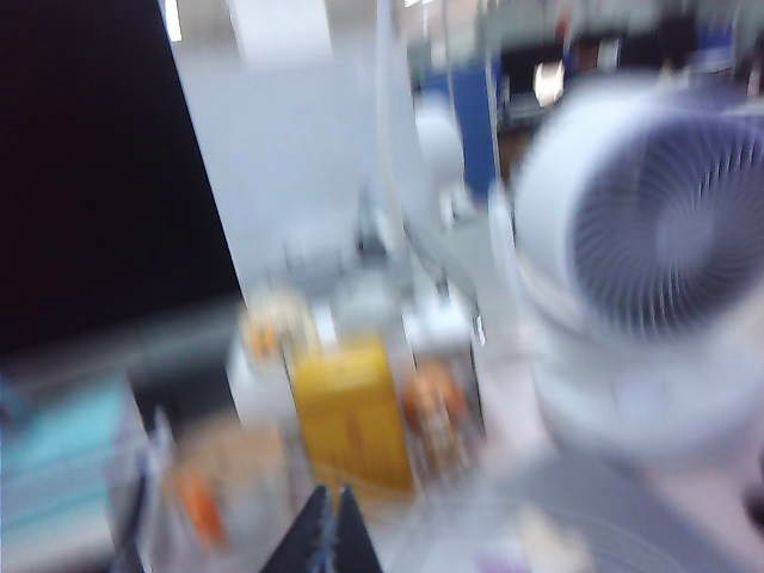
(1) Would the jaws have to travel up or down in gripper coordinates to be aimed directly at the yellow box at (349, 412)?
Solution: down
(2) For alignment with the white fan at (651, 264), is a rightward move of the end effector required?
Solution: yes
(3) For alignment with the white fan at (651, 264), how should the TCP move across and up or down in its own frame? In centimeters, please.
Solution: 21.4 cm to the right and 13.5 cm down
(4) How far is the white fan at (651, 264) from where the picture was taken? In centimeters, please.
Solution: 44.1 cm
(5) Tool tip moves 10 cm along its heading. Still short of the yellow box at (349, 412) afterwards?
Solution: yes
